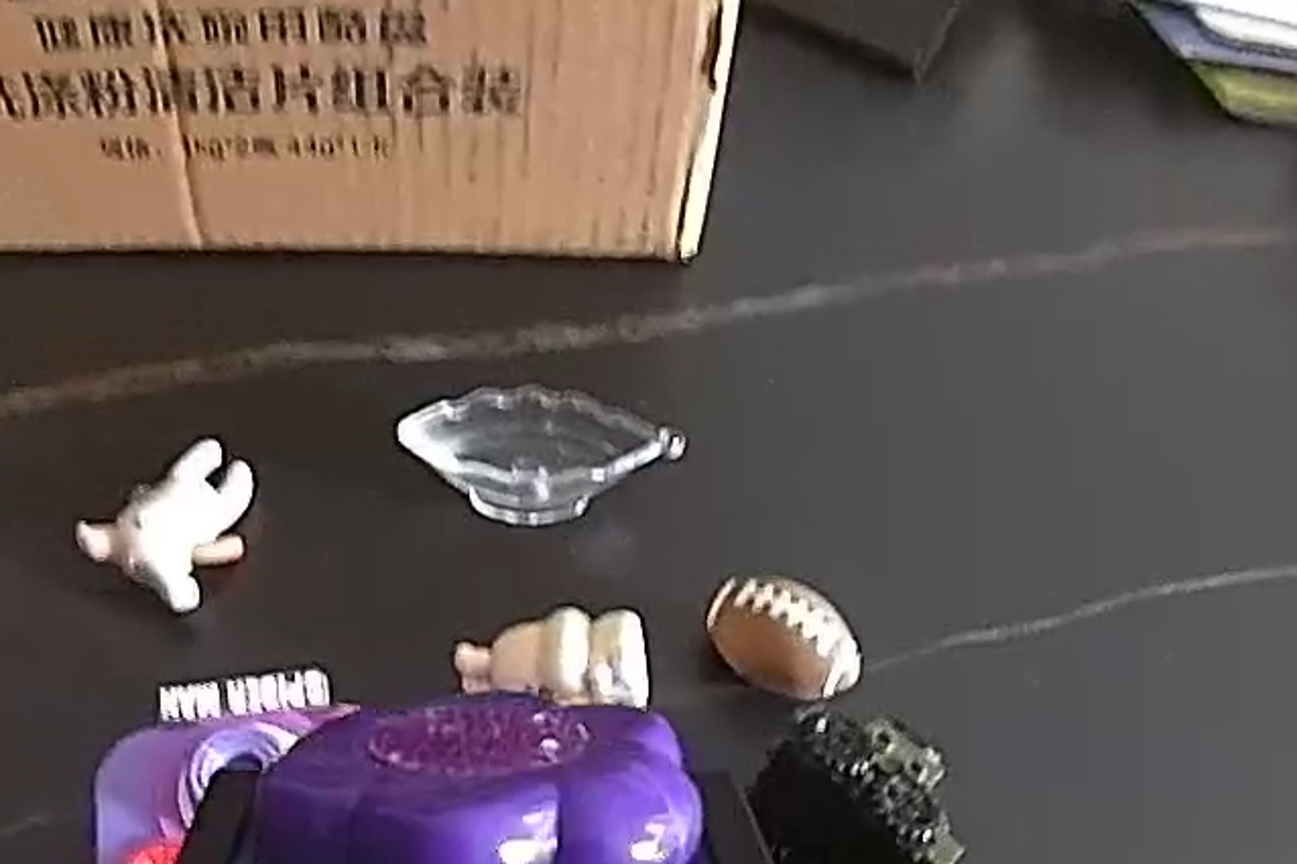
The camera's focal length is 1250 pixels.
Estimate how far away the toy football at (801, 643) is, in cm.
24.5
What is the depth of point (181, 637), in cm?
25.1
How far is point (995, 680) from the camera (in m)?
0.242
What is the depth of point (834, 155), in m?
0.360
